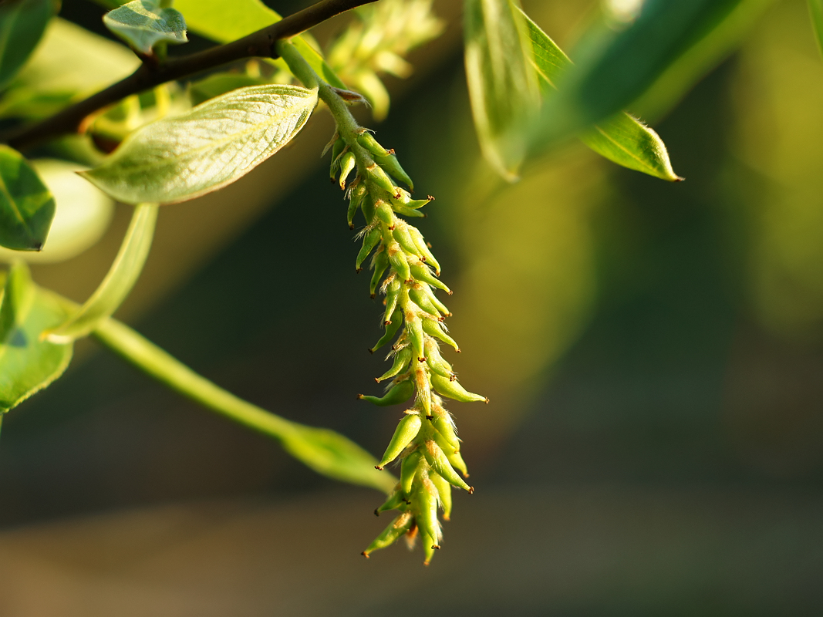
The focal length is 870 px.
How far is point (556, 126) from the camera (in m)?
0.047
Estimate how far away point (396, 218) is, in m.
0.067
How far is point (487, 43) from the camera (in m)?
0.068
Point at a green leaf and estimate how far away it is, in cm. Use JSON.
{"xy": [205, 146], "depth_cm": 6.6}
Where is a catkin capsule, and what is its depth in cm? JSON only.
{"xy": [426, 508], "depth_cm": 6.8}
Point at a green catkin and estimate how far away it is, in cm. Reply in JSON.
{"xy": [412, 345], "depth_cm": 6.7}
